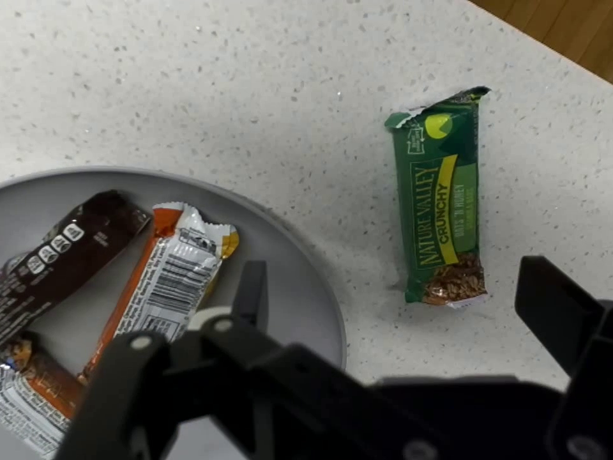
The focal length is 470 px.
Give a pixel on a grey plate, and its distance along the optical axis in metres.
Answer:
(301, 306), 0.287 metres

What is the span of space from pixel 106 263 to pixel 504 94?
0.753 feet

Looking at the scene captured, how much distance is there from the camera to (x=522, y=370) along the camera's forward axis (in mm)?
350

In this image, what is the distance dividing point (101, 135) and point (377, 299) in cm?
18.9

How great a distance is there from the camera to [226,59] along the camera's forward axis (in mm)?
228

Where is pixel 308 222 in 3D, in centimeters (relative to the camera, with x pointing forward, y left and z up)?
(27.2, -0.1, 0.4)

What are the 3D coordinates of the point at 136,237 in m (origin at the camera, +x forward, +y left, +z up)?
(0.256, 0.094, -0.004)

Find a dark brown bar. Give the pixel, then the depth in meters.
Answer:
(45, 281), 0.230 meters

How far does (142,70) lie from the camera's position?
8.83 inches

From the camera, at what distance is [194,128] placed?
0.786 ft

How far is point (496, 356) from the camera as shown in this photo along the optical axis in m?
0.340

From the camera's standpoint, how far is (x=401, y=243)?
0.287 meters

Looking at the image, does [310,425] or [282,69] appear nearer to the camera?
[310,425]

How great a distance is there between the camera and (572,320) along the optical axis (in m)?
0.127

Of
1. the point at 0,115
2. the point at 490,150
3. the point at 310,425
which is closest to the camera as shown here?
the point at 310,425

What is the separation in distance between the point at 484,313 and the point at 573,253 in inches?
2.73

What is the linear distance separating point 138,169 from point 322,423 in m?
0.182

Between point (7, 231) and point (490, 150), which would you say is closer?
point (7, 231)

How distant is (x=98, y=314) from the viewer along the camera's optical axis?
27.5 centimetres
